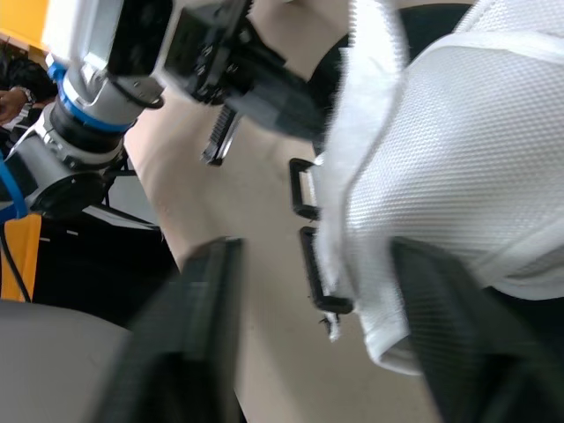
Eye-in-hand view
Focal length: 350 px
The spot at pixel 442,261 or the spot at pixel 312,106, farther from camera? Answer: The spot at pixel 312,106.
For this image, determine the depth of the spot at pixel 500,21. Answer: Approx. 9.8cm.
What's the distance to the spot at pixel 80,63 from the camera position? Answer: Approx. 14.7cm.
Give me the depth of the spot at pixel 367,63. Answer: Approx. 10.9cm.
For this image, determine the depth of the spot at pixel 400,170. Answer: Approx. 9.8cm.
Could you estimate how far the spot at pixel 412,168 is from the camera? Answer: Approx. 9.6cm.
